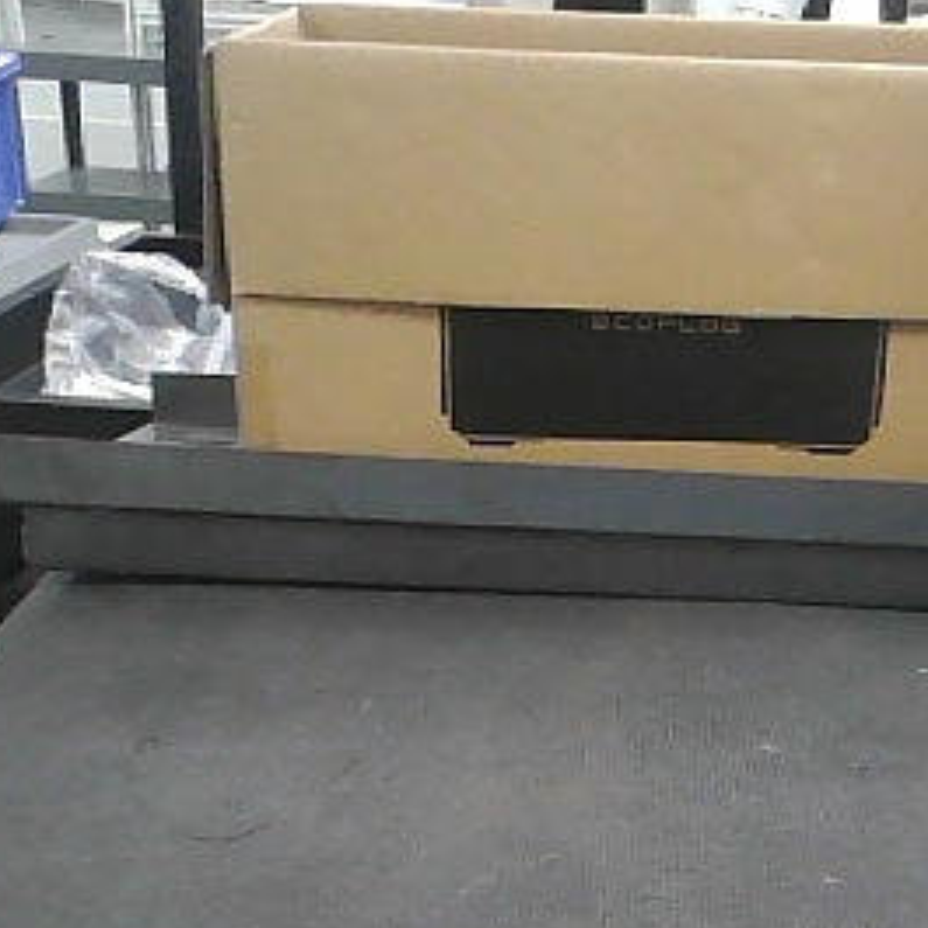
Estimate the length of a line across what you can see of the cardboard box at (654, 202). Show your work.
Real span ≈ 26.6 cm
Edge pixels: (644, 464), (662, 24)
Apparent span = √((662 - 644)² + (464 - 24)²) = 440 px
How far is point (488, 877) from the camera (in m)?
0.714
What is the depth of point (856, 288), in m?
0.934
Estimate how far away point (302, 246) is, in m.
0.917
